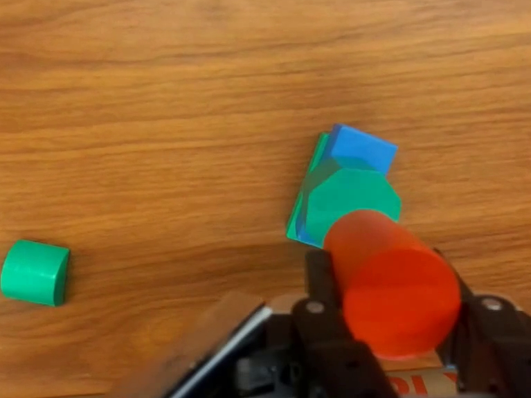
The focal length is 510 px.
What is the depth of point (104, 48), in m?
0.263
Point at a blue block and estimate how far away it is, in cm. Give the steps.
Pixel: (350, 143)
Opposite edges: (328, 141), (394, 156)
Span in pixels = sqrt((394 - 328)**2 + (156 - 141)**2) = 68 px
True span ~ 3.2 cm
Distance from the camera = focal length * true span / span in pixels = 510 * 3.2 / 68 = 24.0 cm
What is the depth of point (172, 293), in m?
0.298
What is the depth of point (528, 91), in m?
0.271
